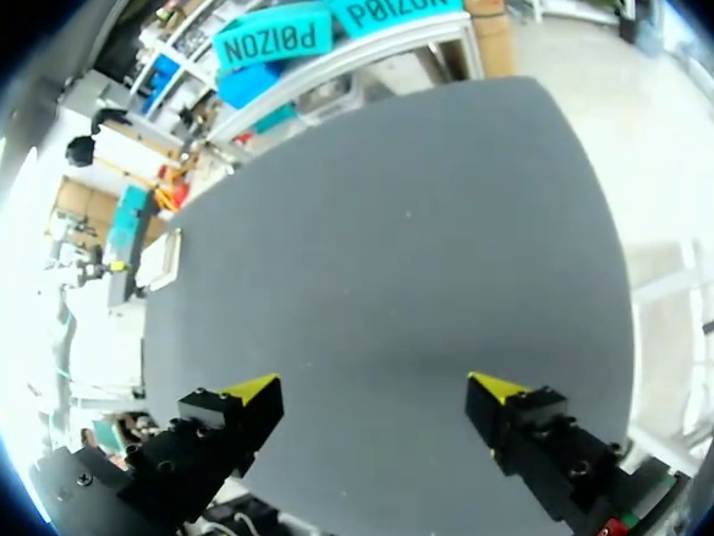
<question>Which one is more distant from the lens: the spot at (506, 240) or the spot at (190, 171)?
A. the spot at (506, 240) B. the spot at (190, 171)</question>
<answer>B. the spot at (190, 171)</answer>
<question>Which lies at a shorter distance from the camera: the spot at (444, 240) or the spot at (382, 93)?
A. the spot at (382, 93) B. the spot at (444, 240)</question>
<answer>B. the spot at (444, 240)</answer>
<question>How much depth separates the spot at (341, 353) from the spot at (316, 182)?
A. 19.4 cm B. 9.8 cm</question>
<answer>B. 9.8 cm</answer>
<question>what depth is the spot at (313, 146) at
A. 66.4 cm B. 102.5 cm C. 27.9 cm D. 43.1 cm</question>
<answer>D. 43.1 cm</answer>
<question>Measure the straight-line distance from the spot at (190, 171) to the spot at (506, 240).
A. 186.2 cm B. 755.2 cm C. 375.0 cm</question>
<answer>C. 375.0 cm</answer>
